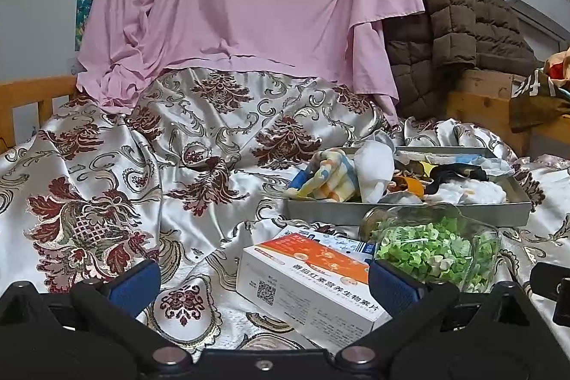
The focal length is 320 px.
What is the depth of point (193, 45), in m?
1.080
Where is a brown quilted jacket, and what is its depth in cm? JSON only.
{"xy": [451, 30], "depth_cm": 70.6}
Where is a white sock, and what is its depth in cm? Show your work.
Pixel: (374, 168)
Edge pixels: (356, 173), (394, 168)
Span in pixels = √((394 - 356)² + (173 - 168)²) = 38 px
Actual span ≈ 5.7 cm
Depth = focal length · actual span / span in pixels = 320 · 5.7 / 38 = 48.0 cm
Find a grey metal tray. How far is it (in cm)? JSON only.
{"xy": [333, 213], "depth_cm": 42.8}
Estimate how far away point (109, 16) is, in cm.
101.3
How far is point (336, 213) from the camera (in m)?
0.426
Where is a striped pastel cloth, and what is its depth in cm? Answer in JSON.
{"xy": [332, 176], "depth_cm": 46.9}
